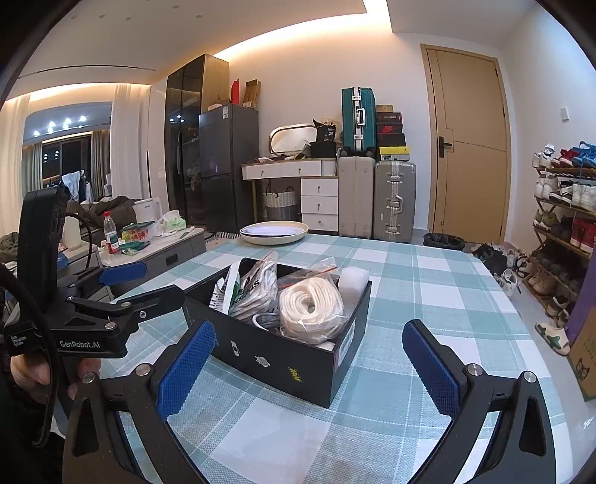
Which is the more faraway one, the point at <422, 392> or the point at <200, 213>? The point at <200, 213>
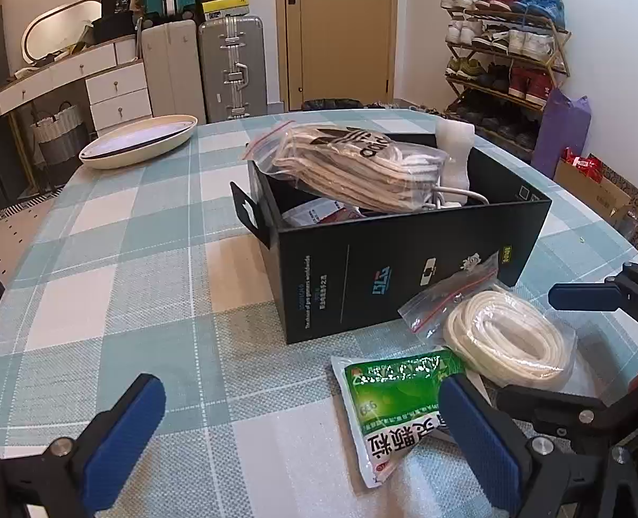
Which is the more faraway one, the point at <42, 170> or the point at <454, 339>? The point at <42, 170>
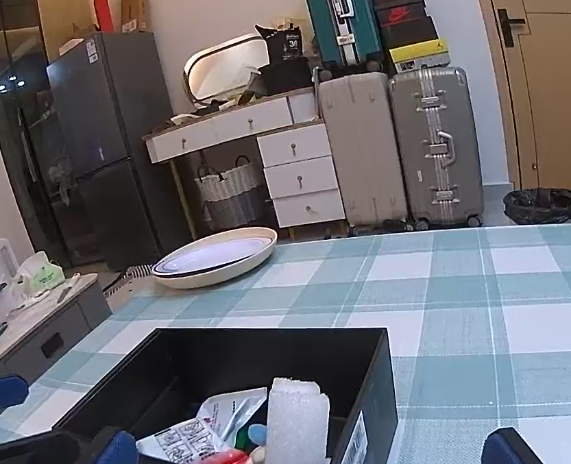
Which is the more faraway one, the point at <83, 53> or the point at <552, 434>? The point at <83, 53>
